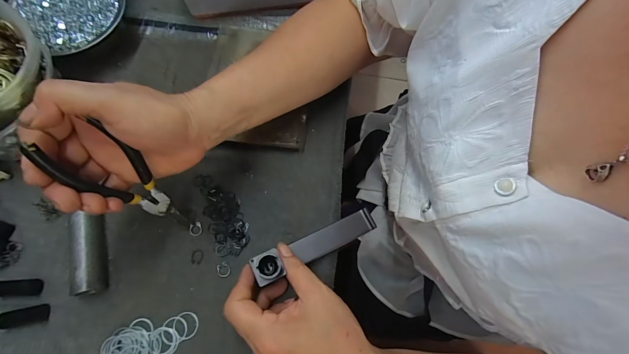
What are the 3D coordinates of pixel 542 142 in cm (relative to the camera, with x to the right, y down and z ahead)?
(15.1, -2.3, 19.4)

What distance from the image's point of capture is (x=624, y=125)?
153 millimetres

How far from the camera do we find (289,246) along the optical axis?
0.28 meters

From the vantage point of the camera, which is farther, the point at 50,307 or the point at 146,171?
the point at 50,307

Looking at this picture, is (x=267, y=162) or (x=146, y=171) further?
(x=267, y=162)

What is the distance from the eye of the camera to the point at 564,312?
17.4 centimetres

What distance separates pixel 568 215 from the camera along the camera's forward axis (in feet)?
0.56

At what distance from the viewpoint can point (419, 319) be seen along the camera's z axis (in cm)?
40.2

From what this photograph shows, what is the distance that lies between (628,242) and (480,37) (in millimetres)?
146

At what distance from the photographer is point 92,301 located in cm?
27.0

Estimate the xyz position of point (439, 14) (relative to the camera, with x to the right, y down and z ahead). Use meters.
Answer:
(0.093, -0.121, 0.218)

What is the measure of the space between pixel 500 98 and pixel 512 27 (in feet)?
0.14

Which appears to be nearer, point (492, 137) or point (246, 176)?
point (492, 137)

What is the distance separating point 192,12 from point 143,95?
0.25 m

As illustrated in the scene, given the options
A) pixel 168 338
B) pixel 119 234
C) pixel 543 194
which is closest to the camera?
pixel 543 194

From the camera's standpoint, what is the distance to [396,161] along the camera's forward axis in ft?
1.10

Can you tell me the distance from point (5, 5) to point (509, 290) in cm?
47.7

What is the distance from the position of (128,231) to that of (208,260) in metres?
0.09

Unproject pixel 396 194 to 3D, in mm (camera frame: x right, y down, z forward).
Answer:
(90, 19, 322)

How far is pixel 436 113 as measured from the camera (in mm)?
229

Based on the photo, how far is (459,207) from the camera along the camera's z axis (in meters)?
0.22

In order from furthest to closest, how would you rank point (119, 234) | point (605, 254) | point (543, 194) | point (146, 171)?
point (119, 234)
point (146, 171)
point (543, 194)
point (605, 254)

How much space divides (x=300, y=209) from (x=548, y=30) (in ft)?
0.78
